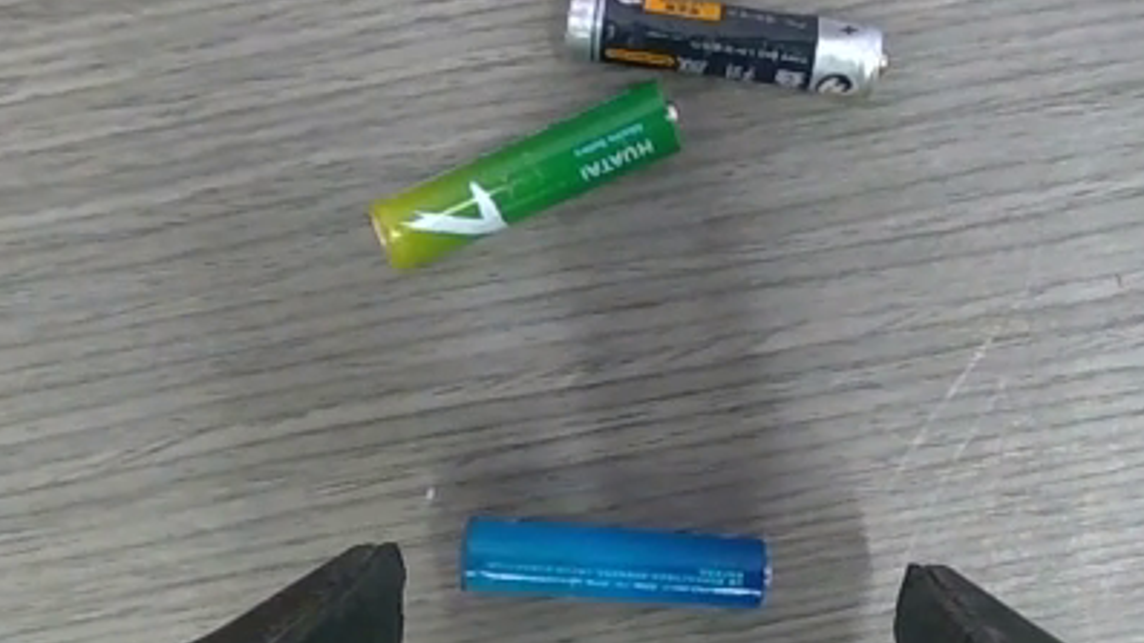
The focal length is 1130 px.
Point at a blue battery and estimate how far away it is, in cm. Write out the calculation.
Pixel: (511, 555)
Edges: (461, 553), (766, 574)
Span in pixels = sqrt((766 - 461)^2 + (574 - 553)^2) = 306 px
Real span: about 4.2 cm
Distance = focal length * real span / span in pixels = 1130 * 4.2 / 306 = 15.5 cm
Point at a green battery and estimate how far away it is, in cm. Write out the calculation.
Pixel: (626, 134)
Edges: (380, 242), (675, 111)
Span in pixels = sqrt((675 - 380)^2 + (242 - 111)^2) = 323 px
Real span: about 4.2 cm
Distance = focal length * real span / span in pixels = 1130 * 4.2 / 323 = 14.7 cm
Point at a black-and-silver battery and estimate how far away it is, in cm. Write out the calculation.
Pixel: (626, 27)
Edges: (569, 19), (886, 63)
Span in pixels = sqrt((886 - 569)^2 + (63 - 19)^2) = 320 px
Real span: about 4.2 cm
Distance = focal length * real span / span in pixels = 1130 * 4.2 / 320 = 14.8 cm
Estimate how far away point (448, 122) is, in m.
0.157
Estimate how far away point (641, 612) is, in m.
0.166
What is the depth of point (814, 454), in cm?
16.4
